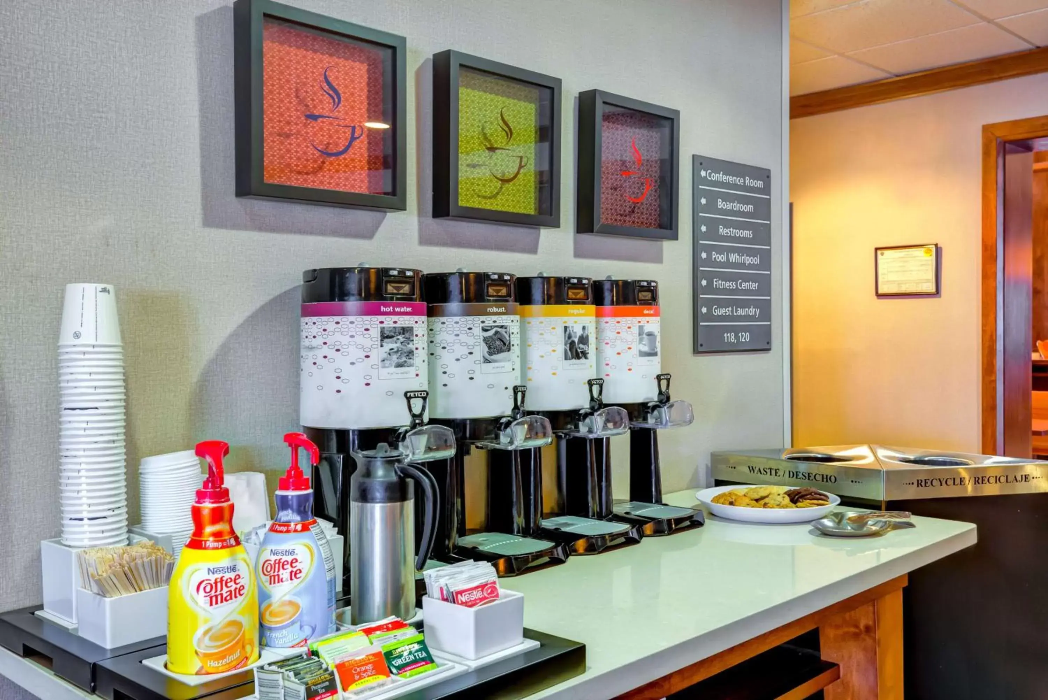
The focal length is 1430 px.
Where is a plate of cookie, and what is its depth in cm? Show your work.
Location: (768, 503)
Edge pixels: (695, 497), (838, 504)
Span in pixels = √((838 − 695)² + (504 − 497)²) = 143 px
Physical span ≈ 32.4 cm
Distance from the camera = focal length × physical span ÷ span in pixels = 1430 × 32.4 ÷ 143 = 324.0 cm
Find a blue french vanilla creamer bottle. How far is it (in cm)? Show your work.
Location: (295, 563)
Edge pixels: (295, 644), (297, 433)
Span in pixels = √((297 − 295)² + (644 − 433)²) = 211 px
Physical span ≈ 30.7 cm
Distance from the camera = focal length × physical span ÷ span in pixels = 1430 × 30.7 ÷ 211 = 208.1 cm
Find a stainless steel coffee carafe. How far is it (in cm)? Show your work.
Location: (387, 533)
Edge pixels: (378, 619), (393, 449)
Span in pixels = √((393 − 378)² + (619 − 449)²) = 171 px
Physical span ≈ 26.1 cm
Distance from the camera = focal length × physical span ÷ span in pixels = 1430 × 26.1 ÷ 171 = 218.3 cm
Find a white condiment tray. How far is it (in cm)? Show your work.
Location: (204, 678)
Edge pixels: (144, 663), (305, 651)
Span in pixels = √((305 − 144)² + (663 − 651)²) = 161 px
Physical span ≈ 22.7 cm
Distance from the camera = focal length × physical span ÷ span in pixels = 1430 × 22.7 ÷ 161 = 201.6 cm
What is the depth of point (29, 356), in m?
2.280
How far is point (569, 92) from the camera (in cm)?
323.4
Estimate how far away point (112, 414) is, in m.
2.227
